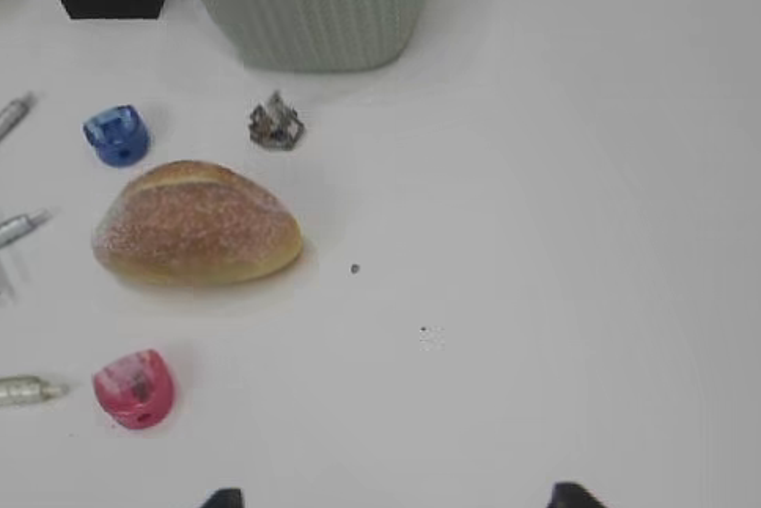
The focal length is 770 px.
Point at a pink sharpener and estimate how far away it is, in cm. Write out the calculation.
Pixel: (134, 390)
Opposite edges: (120, 359), (153, 425)
Size in the image = √((153 − 120)² + (425 − 359)²) = 74 px
Actual size ≈ 4.0 cm
Depth = focal length × actual size / size in the image = 770 × 4.0 / 74 = 41.6 cm
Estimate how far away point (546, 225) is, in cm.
45.3
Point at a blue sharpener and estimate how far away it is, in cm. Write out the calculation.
Pixel: (117, 132)
Opposite edges: (105, 111), (131, 163)
Size in the image = √((131 − 105)² + (163 − 111)²) = 58 px
Actual size ≈ 4.0 cm
Depth = focal length × actual size / size in the image = 770 × 4.0 / 58 = 53.1 cm
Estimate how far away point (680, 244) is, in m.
0.438
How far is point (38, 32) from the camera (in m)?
0.584
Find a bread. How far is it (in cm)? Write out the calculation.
Pixel: (191, 225)
Opposite edges: (102, 223), (296, 223)
Size in the image = 296 − 102 = 194 px
Actual size ≈ 10.4 cm
Depth = focal length × actual size / size in the image = 770 × 10.4 / 194 = 41.3 cm
